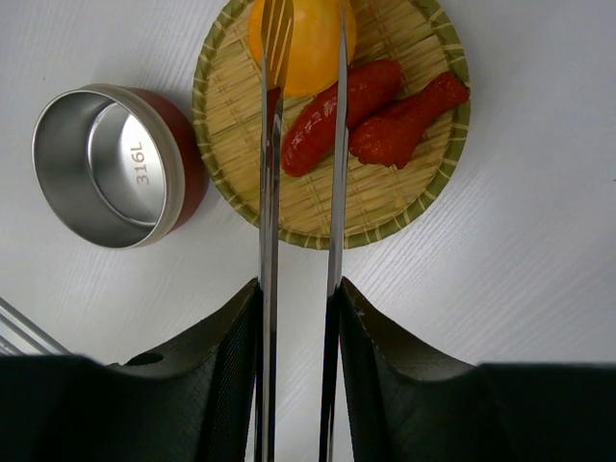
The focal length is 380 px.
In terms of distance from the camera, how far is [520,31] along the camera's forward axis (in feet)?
0.701

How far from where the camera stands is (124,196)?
312 mm

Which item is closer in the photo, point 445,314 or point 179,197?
point 179,197

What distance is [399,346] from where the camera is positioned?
0.277ft

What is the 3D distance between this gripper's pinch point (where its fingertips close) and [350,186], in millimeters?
125

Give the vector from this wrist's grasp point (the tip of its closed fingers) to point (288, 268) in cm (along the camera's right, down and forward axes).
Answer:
(-1.2, 0.7, 15.4)

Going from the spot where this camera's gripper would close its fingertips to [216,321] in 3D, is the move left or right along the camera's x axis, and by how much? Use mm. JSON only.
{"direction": "left", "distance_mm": 21}

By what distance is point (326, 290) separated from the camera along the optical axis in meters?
0.300

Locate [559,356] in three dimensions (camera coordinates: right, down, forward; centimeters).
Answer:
(18.1, 8.8, 26.8)

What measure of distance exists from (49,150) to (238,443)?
10.79 inches

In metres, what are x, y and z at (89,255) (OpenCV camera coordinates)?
(-0.206, 0.020, 0.354)

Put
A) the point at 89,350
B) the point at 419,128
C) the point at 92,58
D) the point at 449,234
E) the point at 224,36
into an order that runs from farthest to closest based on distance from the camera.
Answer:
the point at 89,350 > the point at 92,58 > the point at 449,234 > the point at 224,36 > the point at 419,128

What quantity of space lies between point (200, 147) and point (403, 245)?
160 millimetres

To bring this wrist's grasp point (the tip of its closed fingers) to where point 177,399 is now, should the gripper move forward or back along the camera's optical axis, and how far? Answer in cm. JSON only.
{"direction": "back", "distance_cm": 10.2}

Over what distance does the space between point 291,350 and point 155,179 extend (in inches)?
7.17

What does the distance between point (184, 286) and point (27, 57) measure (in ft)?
0.743

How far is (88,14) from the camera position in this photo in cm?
27.8

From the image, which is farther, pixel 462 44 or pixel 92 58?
pixel 92 58

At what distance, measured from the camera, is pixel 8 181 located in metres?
0.350

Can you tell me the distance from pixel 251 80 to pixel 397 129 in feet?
0.344

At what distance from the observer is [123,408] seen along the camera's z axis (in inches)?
1.58

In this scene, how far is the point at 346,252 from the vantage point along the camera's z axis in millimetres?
285

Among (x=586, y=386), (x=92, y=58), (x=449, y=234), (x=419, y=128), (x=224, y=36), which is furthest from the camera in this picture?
(x=92, y=58)

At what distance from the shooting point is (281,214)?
27.2 centimetres

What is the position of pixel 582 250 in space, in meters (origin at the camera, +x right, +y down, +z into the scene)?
(0.178, 0.011, 0.242)

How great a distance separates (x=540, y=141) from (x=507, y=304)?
113 millimetres

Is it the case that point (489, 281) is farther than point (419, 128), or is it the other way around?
point (489, 281)
